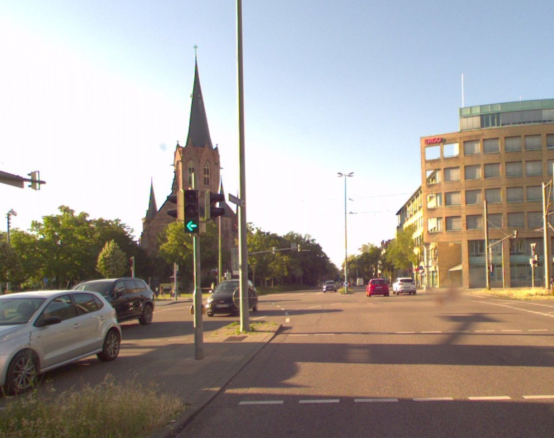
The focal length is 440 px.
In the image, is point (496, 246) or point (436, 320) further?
point (496, 246)

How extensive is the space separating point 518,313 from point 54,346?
1401 centimetres

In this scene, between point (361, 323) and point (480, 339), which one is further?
point (361, 323)

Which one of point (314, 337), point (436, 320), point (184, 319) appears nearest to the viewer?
point (314, 337)

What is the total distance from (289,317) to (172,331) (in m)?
4.60

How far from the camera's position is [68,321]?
25.7 feet

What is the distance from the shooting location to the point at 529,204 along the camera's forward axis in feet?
187

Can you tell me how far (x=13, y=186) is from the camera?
70.0 feet

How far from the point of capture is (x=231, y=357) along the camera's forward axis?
833cm

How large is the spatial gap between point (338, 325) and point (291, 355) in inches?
199

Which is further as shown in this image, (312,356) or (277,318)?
(277,318)

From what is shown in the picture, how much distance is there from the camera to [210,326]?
14.9 meters

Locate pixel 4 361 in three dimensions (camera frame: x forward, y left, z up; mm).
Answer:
(6590, 3739, -2003)

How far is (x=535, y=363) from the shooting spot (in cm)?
663

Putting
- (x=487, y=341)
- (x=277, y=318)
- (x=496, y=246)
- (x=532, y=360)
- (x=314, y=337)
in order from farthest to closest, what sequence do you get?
(x=496, y=246)
(x=277, y=318)
(x=314, y=337)
(x=487, y=341)
(x=532, y=360)

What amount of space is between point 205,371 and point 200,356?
128 centimetres

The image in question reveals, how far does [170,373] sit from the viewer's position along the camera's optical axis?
7.17 meters

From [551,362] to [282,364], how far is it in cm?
459

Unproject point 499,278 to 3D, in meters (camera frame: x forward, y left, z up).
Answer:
(57.79, -31.25, -8.11)

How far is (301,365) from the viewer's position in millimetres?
7458

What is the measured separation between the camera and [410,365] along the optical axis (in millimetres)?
6956

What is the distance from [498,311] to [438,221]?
162 ft

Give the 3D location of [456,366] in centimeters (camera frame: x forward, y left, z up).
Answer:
(672, -295, -237)
